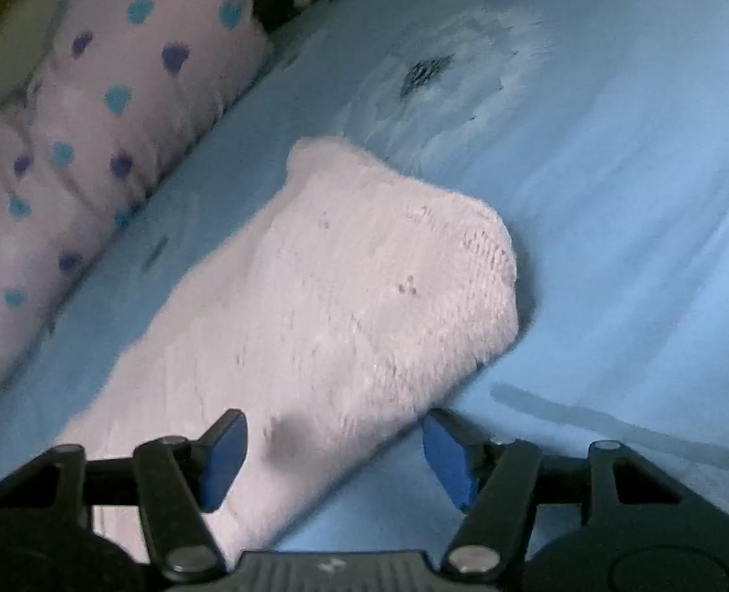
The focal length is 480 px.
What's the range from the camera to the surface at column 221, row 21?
Approximately 0.605 metres
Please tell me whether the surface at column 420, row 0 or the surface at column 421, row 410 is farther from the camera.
The surface at column 420, row 0
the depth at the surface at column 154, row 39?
Approximately 0.576 metres
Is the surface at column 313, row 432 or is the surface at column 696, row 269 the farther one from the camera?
The surface at column 313, row 432
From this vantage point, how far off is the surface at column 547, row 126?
Approximately 0.204 metres
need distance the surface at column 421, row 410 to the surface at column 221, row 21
Approximately 0.671 metres
